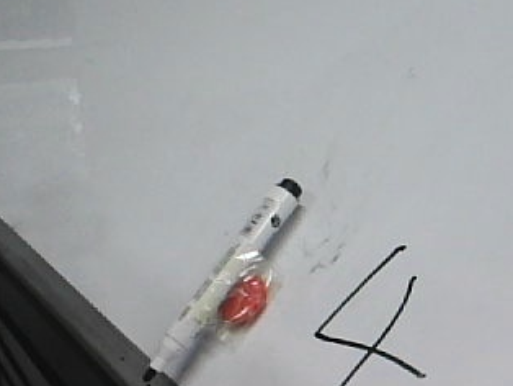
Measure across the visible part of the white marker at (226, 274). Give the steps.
True span ≈ 13.3 cm
Edges: (149, 380), (295, 182)
Span in the image = √((295 − 149)² + (380 − 182)²) = 246 px
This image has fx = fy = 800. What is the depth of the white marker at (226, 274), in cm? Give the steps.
Distance = focal length × true span ÷ span in the image = 800 × 13.3 ÷ 246 = 43.3 cm
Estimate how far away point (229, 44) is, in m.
0.565
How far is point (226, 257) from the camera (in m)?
0.418
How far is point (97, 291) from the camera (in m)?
0.509
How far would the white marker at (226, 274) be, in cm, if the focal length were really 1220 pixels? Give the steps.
Distance = focal length × true span ÷ span in the image = 1220 × 13.3 ÷ 246 = 66.0 cm
